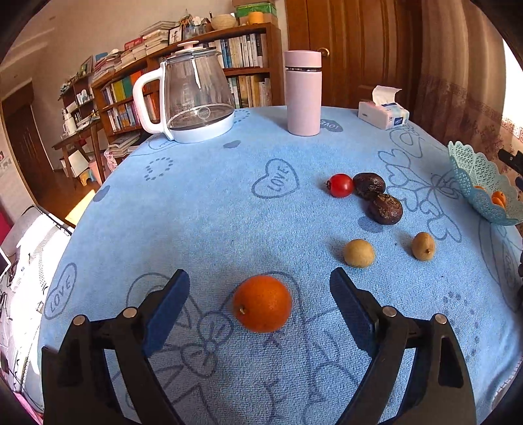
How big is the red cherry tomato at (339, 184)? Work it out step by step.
True span ~ 2.9 cm
Opposite edges: (334, 174), (346, 197)
Apparent span = sqrt((346 - 334)**2 + (197 - 174)**2) = 26 px
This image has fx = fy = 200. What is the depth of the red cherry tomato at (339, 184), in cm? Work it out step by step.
Distance from the camera = focal length * true span / apparent span = 200 * 2.9 / 26 = 22.3 cm
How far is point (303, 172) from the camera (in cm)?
26.1
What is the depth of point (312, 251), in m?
0.176
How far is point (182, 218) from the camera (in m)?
0.212
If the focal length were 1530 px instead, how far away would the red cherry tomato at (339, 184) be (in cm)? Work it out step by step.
Distance from the camera = focal length * true span / apparent span = 1530 * 2.9 / 26 = 170.7 cm
